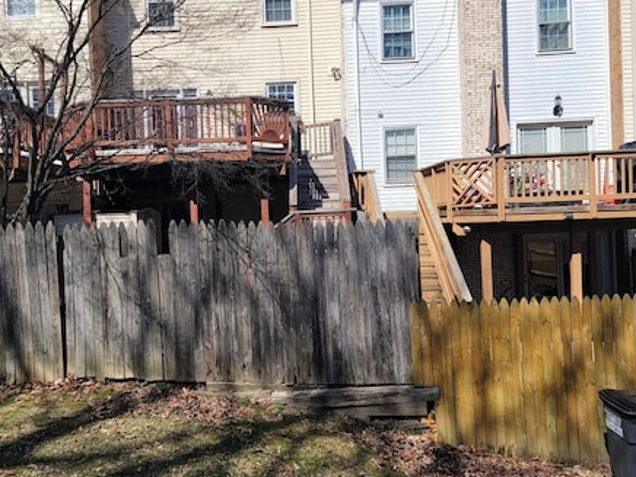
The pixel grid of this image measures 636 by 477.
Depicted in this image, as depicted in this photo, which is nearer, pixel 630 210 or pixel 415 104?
pixel 630 210

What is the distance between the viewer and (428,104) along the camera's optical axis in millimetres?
16048

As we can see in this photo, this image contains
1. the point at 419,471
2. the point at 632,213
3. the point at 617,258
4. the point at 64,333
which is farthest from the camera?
the point at 617,258

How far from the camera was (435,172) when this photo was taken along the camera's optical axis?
12420 millimetres

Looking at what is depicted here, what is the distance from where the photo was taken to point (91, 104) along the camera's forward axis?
778 cm

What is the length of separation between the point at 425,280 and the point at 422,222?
6.07 feet

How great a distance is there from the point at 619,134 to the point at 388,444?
12927 mm

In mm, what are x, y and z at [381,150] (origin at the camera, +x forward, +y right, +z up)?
(16118, 1661, 2317)

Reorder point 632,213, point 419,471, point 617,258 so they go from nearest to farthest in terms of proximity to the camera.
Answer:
point 419,471, point 632,213, point 617,258

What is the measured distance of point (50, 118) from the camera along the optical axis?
10.7 meters

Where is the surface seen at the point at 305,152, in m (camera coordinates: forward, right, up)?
(14.93, -0.31, 2.13)

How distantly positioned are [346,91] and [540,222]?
6329mm

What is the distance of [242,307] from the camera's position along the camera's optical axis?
641 centimetres

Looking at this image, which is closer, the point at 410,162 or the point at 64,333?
the point at 64,333

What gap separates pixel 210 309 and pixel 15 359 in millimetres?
2271

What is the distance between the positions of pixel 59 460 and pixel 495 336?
13.6 feet

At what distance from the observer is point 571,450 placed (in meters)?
6.19

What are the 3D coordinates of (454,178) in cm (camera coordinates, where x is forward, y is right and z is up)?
(1170, 257, 114)

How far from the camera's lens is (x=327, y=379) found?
644 cm

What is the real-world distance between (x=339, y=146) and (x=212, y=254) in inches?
318

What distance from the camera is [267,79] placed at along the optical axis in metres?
16.4

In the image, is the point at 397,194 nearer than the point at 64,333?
No

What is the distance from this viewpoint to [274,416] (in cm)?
614
